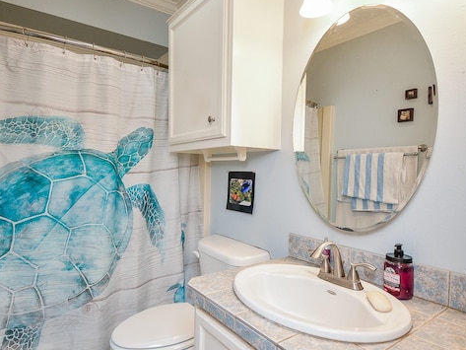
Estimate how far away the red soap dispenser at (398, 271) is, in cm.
85.9
